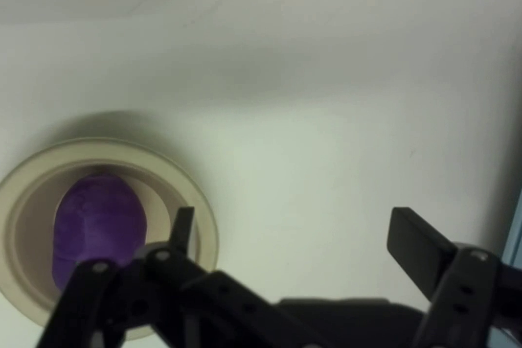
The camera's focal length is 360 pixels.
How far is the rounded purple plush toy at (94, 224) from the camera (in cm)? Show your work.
Real size ~ 6.1 cm
Opposite edges: (53, 242), (141, 205)
Size in pixels = sqrt((141 - 53)**2 + (242 - 205)**2) = 95 px
Distance from the camera = focal length * real size / size in pixels = 360 * 6.1 / 95 = 23.1 cm
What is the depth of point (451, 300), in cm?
8.8
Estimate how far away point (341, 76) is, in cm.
27.0
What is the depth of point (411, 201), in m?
0.312
